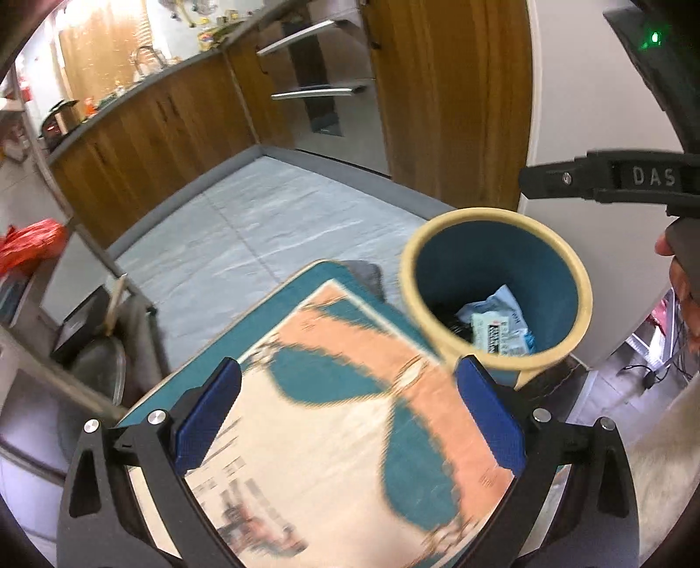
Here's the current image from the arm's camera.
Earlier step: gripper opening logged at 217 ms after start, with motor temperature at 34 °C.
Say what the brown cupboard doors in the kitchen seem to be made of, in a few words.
Wood or wood veneer
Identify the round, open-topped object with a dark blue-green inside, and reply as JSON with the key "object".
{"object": "bin"}
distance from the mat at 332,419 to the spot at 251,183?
roughly 126.9cm
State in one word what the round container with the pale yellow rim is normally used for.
Rubbish
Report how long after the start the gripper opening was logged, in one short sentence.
The gripper opening was logged 217 ms after the start.
